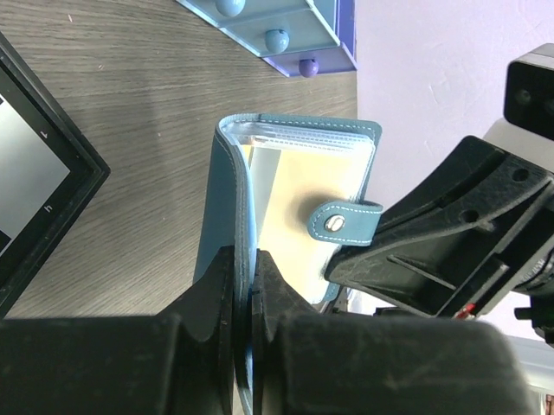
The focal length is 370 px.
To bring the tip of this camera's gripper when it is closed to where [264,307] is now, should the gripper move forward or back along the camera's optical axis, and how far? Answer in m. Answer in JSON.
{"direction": "back", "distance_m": 0.063}

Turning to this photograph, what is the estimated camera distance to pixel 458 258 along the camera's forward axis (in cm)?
21.7

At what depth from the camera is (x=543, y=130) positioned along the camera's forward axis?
220 mm

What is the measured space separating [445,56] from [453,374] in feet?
2.506

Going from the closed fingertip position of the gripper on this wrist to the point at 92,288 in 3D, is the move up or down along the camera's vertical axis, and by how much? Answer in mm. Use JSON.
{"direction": "down", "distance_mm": 23}

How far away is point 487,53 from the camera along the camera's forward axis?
660 mm

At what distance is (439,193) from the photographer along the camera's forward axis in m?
0.218

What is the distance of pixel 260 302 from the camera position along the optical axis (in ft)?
0.295

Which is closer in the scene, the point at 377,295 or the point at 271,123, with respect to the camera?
the point at 271,123

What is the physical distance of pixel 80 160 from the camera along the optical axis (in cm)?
15.5

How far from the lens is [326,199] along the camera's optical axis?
172 mm

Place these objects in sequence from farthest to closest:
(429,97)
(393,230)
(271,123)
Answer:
(429,97)
(393,230)
(271,123)

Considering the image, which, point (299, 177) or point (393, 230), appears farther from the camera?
point (393, 230)

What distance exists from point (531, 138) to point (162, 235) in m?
0.228

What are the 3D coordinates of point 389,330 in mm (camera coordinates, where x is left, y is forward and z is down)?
(-10, 34, 11)

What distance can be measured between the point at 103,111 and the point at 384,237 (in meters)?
0.161

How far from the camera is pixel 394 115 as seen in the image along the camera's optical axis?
0.746 m

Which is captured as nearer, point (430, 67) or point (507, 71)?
point (507, 71)

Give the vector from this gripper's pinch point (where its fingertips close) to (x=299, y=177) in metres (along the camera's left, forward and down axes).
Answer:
(-0.025, 0.017, -0.032)

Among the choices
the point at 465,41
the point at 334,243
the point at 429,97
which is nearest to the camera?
the point at 334,243

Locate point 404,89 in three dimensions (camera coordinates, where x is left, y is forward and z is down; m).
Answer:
(-0.240, 0.724, -0.223)

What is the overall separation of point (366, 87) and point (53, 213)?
70.0 cm

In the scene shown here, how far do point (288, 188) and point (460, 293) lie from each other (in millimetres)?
122

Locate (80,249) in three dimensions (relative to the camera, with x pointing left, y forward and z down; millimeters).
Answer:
(99, 179, 21)

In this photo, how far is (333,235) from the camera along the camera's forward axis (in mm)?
180

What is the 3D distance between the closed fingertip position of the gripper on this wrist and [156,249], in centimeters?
10.4

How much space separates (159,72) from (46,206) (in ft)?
0.397
